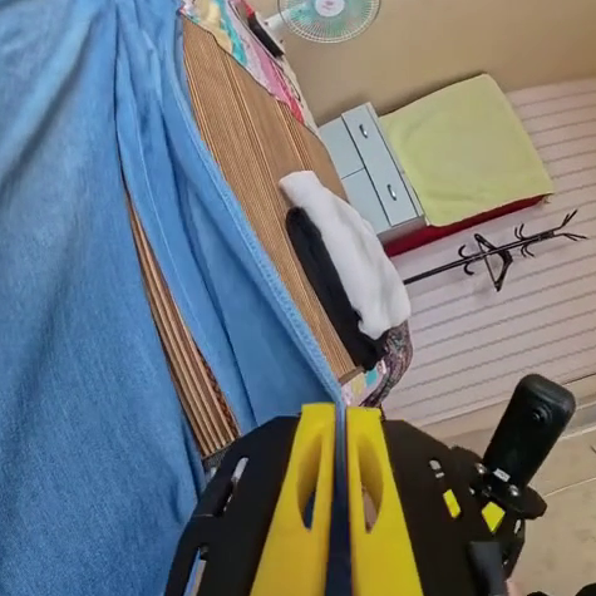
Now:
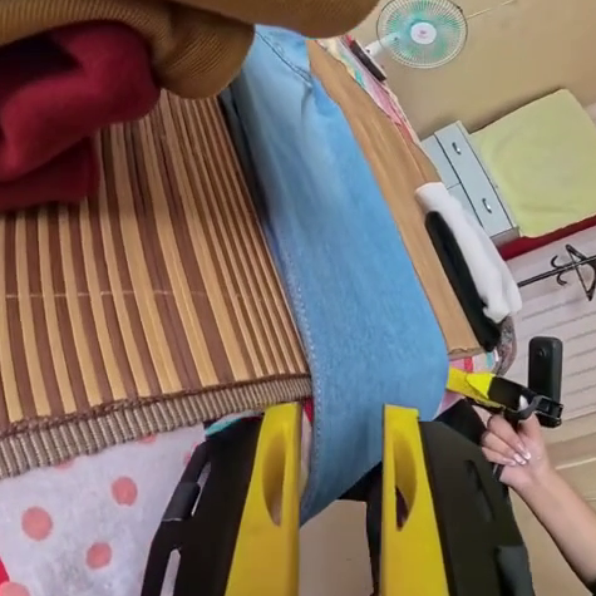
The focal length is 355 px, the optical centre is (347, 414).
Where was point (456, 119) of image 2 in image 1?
[365, 101]
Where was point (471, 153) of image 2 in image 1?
[378, 137]
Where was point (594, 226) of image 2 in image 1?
[505, 215]
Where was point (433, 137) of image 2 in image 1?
[339, 119]
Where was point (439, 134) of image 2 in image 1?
[346, 116]
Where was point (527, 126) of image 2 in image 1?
[441, 110]
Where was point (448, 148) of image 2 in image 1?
[354, 131]
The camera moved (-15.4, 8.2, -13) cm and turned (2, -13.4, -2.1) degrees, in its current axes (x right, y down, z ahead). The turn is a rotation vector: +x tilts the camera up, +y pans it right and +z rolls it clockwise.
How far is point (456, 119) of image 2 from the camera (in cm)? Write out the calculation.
Match in image 1: (365, 101)
Lens distortion: too large to triangulate
Estimated depth: about 204.5 cm
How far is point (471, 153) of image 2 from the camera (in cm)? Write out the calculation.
Match in image 1: (378, 137)
Lens distortion: too large to triangulate
Estimated depth: about 207.6 cm
